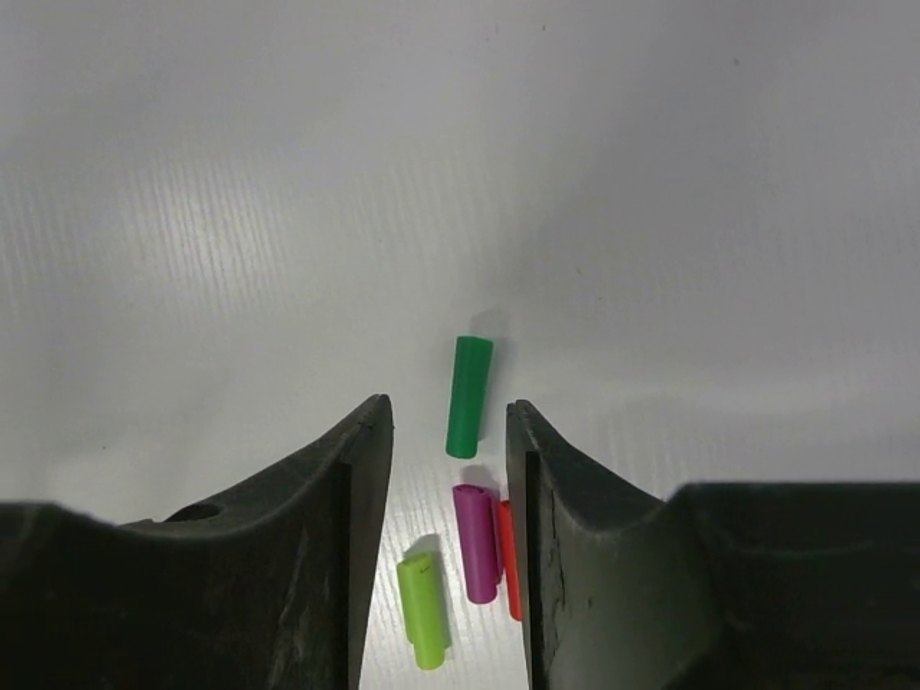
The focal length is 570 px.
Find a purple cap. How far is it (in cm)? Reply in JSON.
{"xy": [475, 502], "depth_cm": 19.4}
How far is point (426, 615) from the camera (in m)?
0.204
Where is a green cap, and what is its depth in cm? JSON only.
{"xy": [475, 351], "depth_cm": 18.7}
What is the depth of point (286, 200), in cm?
20.5
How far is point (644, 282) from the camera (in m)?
0.184
